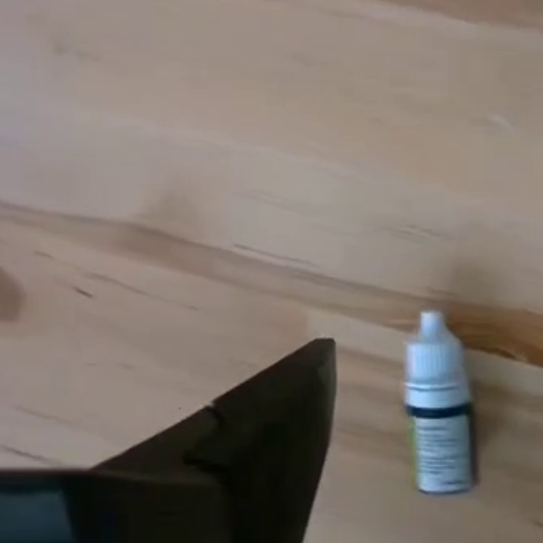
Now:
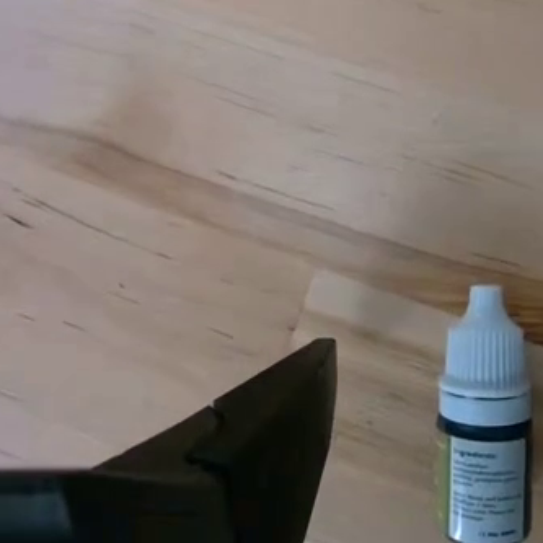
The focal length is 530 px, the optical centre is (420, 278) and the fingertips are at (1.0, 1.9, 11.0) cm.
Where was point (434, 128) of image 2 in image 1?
[387, 203]
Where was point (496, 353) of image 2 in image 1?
[442, 357]
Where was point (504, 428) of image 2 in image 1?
[451, 408]
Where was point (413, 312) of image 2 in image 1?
[379, 333]
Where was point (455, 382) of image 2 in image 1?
[414, 379]
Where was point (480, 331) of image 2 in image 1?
[430, 343]
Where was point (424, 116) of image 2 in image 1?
[379, 196]
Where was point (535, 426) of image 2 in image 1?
[476, 406]
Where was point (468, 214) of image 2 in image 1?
[416, 261]
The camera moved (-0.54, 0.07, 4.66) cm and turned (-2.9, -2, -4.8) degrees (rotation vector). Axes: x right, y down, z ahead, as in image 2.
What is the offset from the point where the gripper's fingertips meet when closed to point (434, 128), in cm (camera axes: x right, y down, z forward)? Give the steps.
Same point in image 1: (387, 203)
Lens distortion: small
With the camera's turn undone = (387, 203) rotated by (2.9, 2, 4.8) degrees = (413, 174)
Parallax in y = 174 - 128 = 46 px
Pixels from centre = 174 - 278 = -104 px
Depth = (focal length * move down - pixels from centre * move ahead) / parallax = (530 * 0.07 - (-104) * 4.66) / 46 = (37.1 - (-484.64)) / 46 = 521.74 / 46 = 11.3 cm
Right of the camera = (x - centre x) * depth / focal length = (434 - 420) * 11.3 / 530 = 0.3 cm
Down from the camera = (y - centre y) * depth / focal length = (128 - 278) * 11.3 / 530 = -3.2 cm
From the fingertips = (right, down, depth) - fingertips = (0.3, -3.2, 11.3) - (1.0, 1.9, 11.0) = (-0.7, -5.1, 0.3) cm
Would the fingertips close on that exact spot? no
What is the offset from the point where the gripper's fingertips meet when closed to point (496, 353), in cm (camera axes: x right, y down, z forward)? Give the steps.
Same point in image 1: (442, 357)
Lens distortion: small
With the camera's turn undone = (442, 357) rotated by (2.9, 2, 4.8) degrees = (455, 332)
Parallax in x = 455 - 496 = -41 px
Pixels from centre = 455 - 420 = 35 px
Depth = (focal length * move right - pixels from centre * move ahead) / parallax = (530 * (-0.54) - 35 * 4.66) / (-41) = (-286.2 - 163.1) / (-41) = -449.3 / (-41) = 11.0 cm
Right of the camera = (x - centre x) * depth / focal length = (496 - 420) * 11.0 / 530 = 1.6 cm
Down from the camera = (y - centre y) * depth / focal length = (353 - 278) * 11.0 / 530 = 1.6 cm
From the fingertips = (right, down, depth) - fingertips = (1.6, 1.6, 11.0) - (1.0, 1.9, 11.0) = (0.6, -0.3, 0.0) cm
Would the fingertips close on that exact spot? yes
